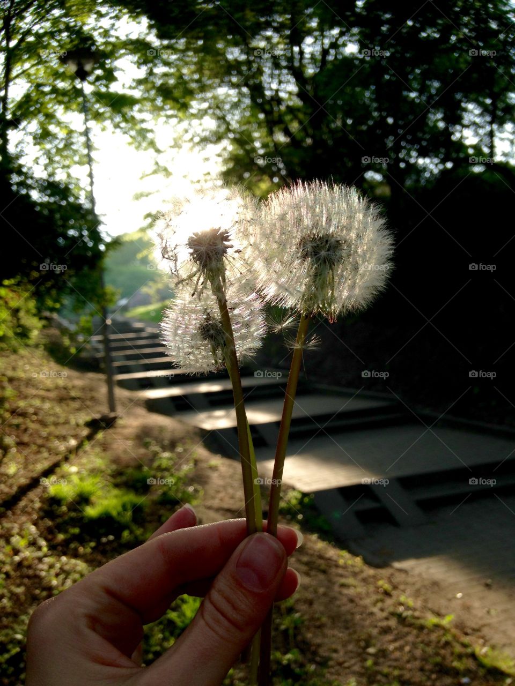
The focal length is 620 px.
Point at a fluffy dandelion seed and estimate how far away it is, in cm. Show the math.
Location: (321, 248)
Endpoints: (257, 222), (387, 277)
Apparent span = √((387 − 257)² + (277 − 222)²) = 141 px
Physical span ≈ 4.7 cm
Distance from the camera = focal length × physical span ÷ apparent span = 620 × 4.7 ÷ 141 = 20.7 cm
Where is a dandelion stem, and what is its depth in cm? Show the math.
Location: (240, 414)
Endpoints: (222, 293), (255, 531)
Apparent span = √((255 − 222)² + (531 − 293)²) = 240 px
Physical span ≈ 7.6 cm
Distance from the camera = focal length × physical span ÷ apparent span = 620 × 7.6 ÷ 240 = 19.6 cm
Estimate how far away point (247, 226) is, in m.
0.208
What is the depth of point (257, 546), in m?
0.209
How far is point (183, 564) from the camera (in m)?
0.248
